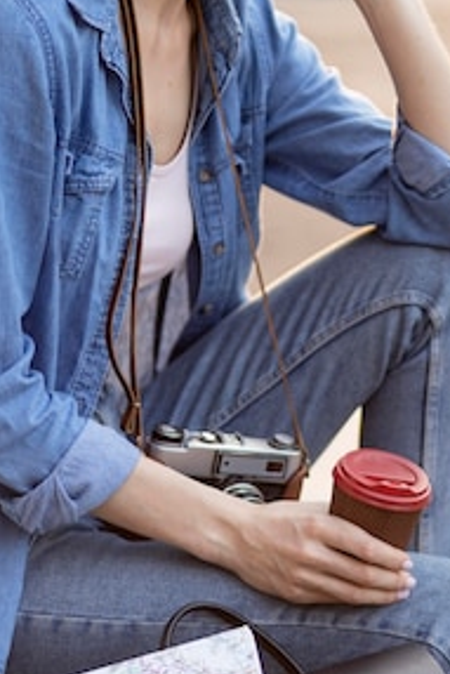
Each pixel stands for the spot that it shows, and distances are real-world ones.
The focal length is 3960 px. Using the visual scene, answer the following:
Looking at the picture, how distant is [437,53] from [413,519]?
889 mm

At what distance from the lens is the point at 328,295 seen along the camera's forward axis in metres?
5.01

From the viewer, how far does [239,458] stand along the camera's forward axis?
15.5 ft

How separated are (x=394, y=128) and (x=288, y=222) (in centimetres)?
553

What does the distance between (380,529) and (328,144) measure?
1.10 metres

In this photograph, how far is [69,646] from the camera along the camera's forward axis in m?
4.31

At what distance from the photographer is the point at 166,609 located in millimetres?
4268

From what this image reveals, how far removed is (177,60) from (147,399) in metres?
0.49

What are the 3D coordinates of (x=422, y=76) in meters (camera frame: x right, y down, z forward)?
(0.25, -0.33, 4.94)

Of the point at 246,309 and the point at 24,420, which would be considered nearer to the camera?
the point at 24,420

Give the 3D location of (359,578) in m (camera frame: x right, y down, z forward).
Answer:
(0.14, 0.26, 4.21)

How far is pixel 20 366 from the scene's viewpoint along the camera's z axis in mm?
4214

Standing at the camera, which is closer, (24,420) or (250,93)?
(24,420)

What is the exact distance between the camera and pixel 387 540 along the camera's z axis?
4.26 meters

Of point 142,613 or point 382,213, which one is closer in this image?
point 142,613

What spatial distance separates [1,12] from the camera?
4252 mm

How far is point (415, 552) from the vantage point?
4748 mm

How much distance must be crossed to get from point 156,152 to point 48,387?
16.2 inches

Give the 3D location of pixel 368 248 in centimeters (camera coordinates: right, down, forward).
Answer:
(18, -11, 502)

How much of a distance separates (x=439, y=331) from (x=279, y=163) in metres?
0.53

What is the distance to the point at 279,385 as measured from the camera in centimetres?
505
